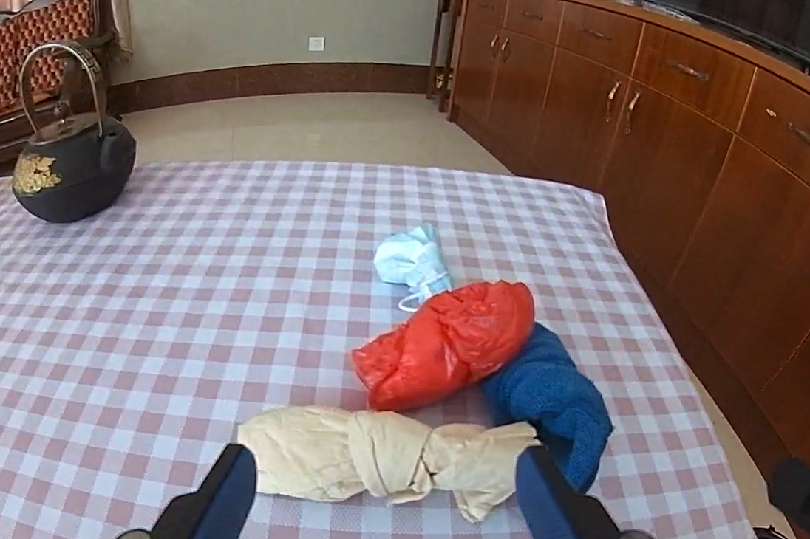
If the light-blue face mask and the black iron kettle were packed in a box in reverse order from how the photo shows them, which side would the light-blue face mask be on, right or left? Left
With a gradient filter shading the upper part of the frame, which of the light-blue face mask or the black iron kettle receives heavier shading? The black iron kettle
Measuring how far the light-blue face mask is from the black iron kettle, with the tape's end hooked on the light-blue face mask, which way does the tape run across the photo: right or left? Left
